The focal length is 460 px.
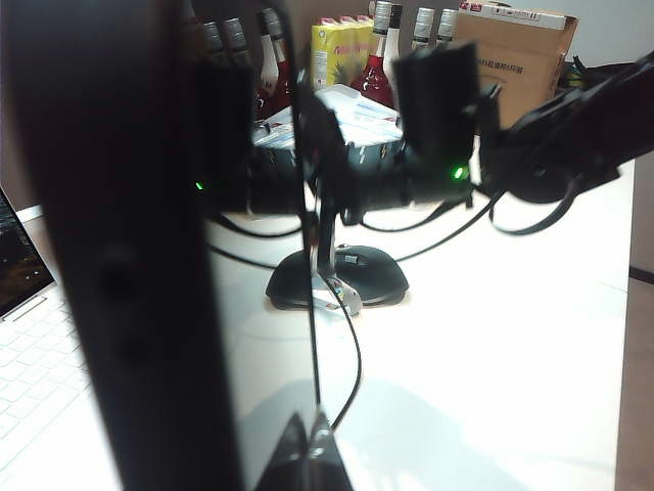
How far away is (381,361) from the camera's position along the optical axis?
0.458 metres

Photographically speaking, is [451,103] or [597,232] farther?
[597,232]

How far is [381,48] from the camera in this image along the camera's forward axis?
931 mm

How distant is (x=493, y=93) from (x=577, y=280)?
397 millimetres

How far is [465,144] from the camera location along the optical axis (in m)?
0.336

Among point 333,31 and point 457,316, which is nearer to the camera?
point 457,316

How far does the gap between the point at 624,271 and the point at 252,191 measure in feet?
1.862

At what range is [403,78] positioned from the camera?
325 millimetres

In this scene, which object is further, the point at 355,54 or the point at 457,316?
the point at 355,54

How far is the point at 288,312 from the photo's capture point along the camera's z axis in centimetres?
50.1

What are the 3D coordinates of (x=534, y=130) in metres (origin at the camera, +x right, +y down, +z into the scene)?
(0.135, -0.079, 0.316)

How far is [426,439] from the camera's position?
386 millimetres

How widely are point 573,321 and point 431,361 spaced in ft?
0.668

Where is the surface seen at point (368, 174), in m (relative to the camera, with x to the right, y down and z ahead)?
(0.026, -0.057, 0.363)

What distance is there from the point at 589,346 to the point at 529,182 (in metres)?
0.281

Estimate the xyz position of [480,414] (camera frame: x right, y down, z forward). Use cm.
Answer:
(12.9, 14.9, 41.4)

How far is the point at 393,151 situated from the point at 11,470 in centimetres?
35.6

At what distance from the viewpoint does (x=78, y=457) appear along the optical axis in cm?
33.2

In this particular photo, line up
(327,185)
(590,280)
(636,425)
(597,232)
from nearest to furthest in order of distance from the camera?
(327,185)
(590,280)
(597,232)
(636,425)

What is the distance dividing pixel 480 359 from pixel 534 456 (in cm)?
11.0

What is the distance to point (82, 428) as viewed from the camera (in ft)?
1.157

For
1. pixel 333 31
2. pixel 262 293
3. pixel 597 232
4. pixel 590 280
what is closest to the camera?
pixel 262 293

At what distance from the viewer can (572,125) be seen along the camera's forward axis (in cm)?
30.2
